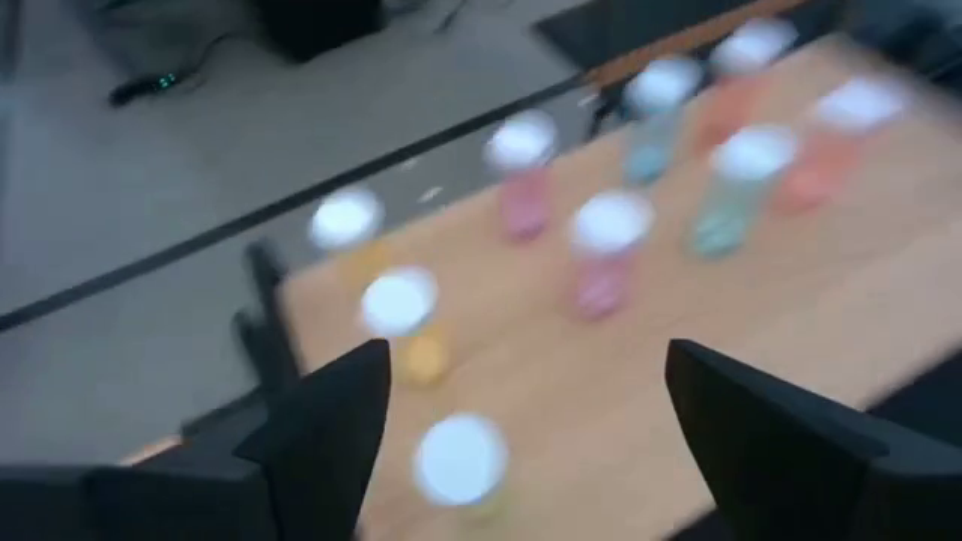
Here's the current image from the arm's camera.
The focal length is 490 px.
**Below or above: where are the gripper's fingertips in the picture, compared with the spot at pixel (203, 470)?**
The gripper's fingertips appear above the spot at pixel (203, 470) in the picture.

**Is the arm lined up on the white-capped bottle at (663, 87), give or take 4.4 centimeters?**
no

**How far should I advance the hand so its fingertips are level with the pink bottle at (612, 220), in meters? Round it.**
Around 0.09 meters forward.

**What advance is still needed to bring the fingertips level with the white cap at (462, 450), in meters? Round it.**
It's 0.03 meters.

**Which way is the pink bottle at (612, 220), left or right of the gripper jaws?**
Should be right.

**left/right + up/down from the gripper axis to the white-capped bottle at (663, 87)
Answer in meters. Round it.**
Go 0.08 meters right and 0.06 meters up.

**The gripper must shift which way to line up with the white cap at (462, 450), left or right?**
Should be left.

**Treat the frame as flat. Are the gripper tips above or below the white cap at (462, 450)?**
The gripper tips appear above the white cap at (462, 450) in the frame.

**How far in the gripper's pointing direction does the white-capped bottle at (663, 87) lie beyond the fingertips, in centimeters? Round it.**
15 centimeters in the pointing direction.

